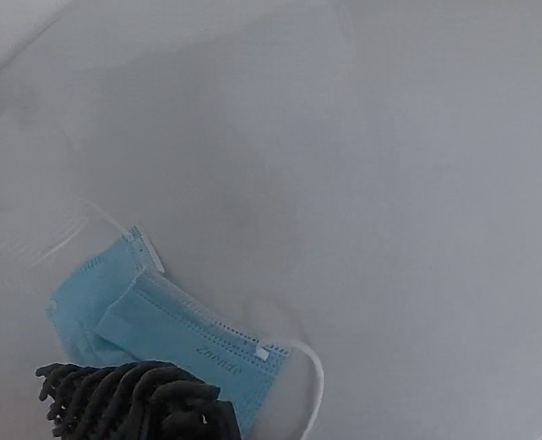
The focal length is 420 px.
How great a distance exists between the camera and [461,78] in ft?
0.785

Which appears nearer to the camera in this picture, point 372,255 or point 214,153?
point 372,255

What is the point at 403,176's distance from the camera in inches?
8.48

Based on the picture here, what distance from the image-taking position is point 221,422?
0.106m

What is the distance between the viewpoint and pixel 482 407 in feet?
0.472

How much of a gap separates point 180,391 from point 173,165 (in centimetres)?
19.1

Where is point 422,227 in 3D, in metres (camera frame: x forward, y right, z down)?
(0.196, 0.074, 0.001)

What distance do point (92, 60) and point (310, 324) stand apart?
0.421 metres

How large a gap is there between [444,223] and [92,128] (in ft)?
0.998

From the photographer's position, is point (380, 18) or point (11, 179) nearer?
point (380, 18)

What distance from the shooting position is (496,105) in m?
0.220

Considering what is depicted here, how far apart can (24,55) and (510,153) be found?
2.386ft

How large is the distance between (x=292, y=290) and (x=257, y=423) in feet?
0.214

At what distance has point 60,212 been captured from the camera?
1.003ft

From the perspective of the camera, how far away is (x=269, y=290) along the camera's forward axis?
20.6 centimetres

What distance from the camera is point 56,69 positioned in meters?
0.489

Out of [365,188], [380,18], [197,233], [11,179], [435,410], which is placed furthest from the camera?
[11,179]

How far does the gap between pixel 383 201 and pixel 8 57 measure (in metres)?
0.705

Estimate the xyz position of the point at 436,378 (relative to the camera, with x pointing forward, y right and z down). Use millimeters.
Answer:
(157, 72, 61)

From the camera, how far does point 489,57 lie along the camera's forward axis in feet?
0.793

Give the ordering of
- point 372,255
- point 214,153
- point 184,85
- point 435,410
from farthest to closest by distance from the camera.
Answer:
1. point 184,85
2. point 214,153
3. point 372,255
4. point 435,410

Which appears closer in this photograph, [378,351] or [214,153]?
[378,351]

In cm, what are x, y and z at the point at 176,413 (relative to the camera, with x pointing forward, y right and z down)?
(11.2, -2.7, 5.6)
